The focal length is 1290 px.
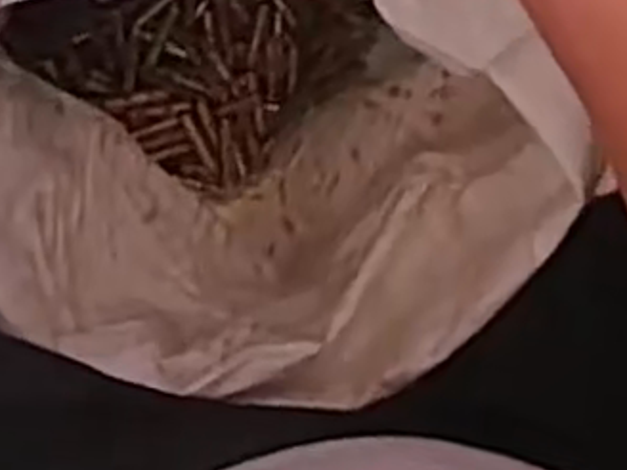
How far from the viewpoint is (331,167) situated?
775mm

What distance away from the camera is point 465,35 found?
0.512m

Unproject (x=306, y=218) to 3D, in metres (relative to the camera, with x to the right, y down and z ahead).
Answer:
(-0.004, -0.010, 0.771)

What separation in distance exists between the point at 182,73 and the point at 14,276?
30.5 cm

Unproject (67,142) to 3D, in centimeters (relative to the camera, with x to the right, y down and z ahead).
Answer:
(-11.9, -4.5, 61.4)

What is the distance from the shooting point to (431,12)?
1.698ft

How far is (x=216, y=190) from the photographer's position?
0.831 metres

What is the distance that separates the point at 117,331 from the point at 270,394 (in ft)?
0.250

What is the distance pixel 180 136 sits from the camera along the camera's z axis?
82.5cm

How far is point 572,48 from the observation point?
1.423 ft

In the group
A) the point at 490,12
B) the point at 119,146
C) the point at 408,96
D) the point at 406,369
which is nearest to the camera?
the point at 490,12

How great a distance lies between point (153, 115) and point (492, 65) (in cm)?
35.8

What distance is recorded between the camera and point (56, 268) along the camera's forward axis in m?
0.592

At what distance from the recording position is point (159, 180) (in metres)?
0.680

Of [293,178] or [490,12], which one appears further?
[293,178]

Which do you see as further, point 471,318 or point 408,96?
point 408,96

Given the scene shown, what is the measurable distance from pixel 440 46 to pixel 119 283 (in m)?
0.213

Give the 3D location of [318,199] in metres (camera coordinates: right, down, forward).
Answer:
(0.003, -0.021, 0.773)

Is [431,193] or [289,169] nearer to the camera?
[431,193]

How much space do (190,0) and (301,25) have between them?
2.99 inches

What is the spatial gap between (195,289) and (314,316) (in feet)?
0.304

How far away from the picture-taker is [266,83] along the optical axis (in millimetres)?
839

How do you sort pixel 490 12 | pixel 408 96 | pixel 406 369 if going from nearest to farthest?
pixel 490 12 < pixel 406 369 < pixel 408 96
